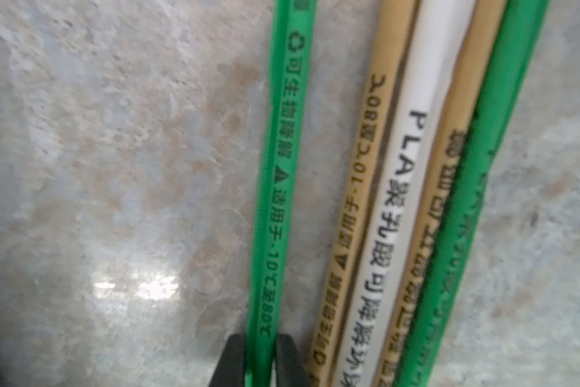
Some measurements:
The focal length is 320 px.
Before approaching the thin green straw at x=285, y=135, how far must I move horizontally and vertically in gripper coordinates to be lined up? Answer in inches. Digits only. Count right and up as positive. (0.1, 2.4)
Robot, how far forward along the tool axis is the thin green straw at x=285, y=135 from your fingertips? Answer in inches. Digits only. 0.5
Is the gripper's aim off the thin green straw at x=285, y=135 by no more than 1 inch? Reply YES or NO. NO
